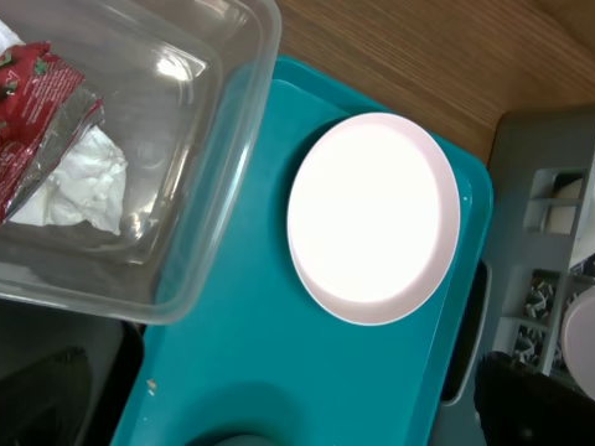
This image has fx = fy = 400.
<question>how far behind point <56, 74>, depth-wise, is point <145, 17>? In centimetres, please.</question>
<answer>5.9 cm farther.</answer>
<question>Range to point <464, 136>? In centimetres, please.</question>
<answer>It's 42.7 cm away.</answer>
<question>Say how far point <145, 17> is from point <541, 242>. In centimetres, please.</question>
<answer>Estimated: 38.3 cm.</answer>
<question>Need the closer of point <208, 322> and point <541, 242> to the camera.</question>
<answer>I'd say point <208, 322>.</answer>
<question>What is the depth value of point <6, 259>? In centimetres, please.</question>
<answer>Point <6, 259> sits about 25.2 cm away.</answer>
